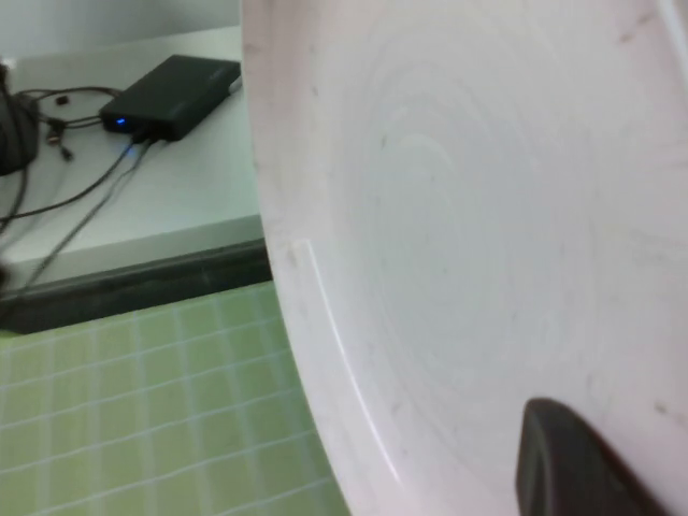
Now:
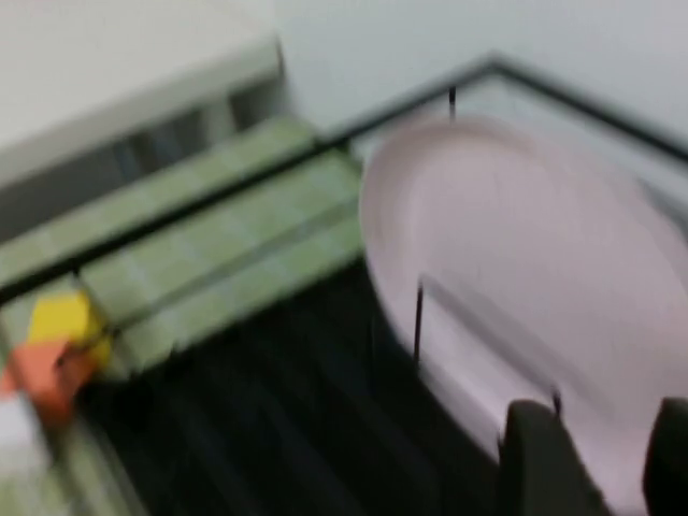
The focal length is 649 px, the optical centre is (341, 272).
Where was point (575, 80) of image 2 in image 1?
out of view
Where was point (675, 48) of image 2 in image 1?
out of view
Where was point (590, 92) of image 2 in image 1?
out of view
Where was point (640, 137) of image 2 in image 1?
out of view
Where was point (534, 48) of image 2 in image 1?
out of view
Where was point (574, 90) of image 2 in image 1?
out of view
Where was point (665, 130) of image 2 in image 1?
out of view
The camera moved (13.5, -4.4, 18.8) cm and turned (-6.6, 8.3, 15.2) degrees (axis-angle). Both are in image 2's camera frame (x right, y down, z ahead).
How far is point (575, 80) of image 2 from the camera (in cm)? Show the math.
Match in image 1: out of view, so can't triangulate
Estimated depth: about 33.4 cm
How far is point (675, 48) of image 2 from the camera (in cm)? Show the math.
Match in image 1: out of view, so can't triangulate
Estimated depth: about 27.8 cm
